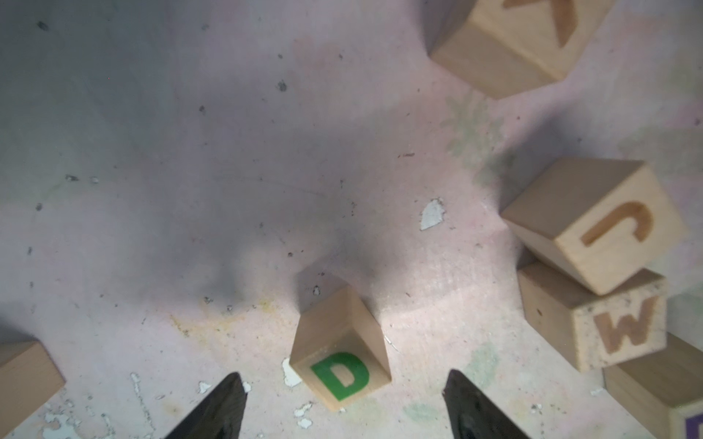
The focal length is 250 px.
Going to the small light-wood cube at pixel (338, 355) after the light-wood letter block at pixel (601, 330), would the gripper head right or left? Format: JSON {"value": "left"}
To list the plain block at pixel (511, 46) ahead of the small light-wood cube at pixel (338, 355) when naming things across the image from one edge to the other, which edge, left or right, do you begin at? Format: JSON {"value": "right"}
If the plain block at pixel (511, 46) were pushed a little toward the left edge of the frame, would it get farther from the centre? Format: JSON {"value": "no"}
